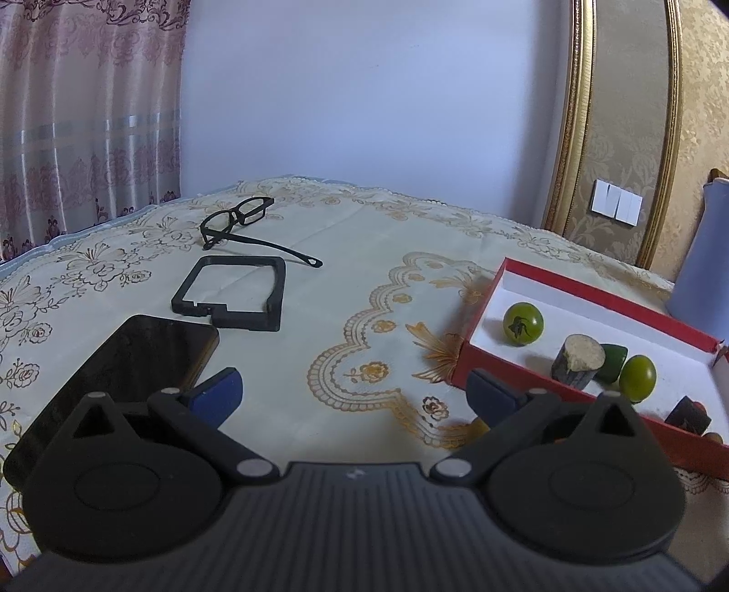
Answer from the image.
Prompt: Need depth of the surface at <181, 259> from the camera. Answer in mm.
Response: approximately 330 mm

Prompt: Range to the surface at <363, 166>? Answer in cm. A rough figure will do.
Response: approximately 95 cm

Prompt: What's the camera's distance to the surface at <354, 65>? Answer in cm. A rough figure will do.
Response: approximately 83 cm

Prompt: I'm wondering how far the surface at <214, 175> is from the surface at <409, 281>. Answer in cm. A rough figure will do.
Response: approximately 99 cm

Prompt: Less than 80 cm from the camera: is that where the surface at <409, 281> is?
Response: yes

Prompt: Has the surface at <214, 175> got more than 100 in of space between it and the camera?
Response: no

